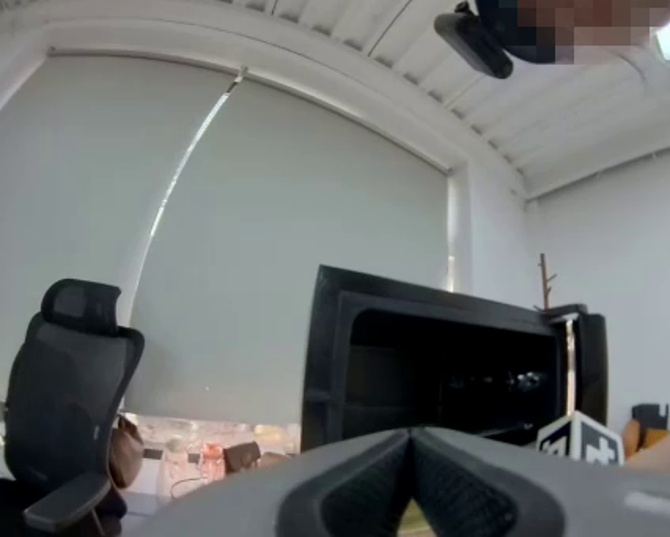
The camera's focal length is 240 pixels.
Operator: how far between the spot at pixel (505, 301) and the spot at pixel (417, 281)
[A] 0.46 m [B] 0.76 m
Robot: [B] 0.76 m
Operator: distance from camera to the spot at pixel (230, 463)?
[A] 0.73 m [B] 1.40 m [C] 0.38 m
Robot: [A] 0.73 m
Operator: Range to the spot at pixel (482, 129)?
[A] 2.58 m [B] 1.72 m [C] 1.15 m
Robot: [B] 1.72 m
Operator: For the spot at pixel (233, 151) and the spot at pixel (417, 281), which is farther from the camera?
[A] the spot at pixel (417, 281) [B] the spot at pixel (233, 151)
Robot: [A] the spot at pixel (417, 281)
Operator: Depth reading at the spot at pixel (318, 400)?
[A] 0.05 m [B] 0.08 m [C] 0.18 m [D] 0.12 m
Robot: [C] 0.18 m
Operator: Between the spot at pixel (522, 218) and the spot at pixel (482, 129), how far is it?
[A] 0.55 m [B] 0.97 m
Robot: [B] 0.97 m
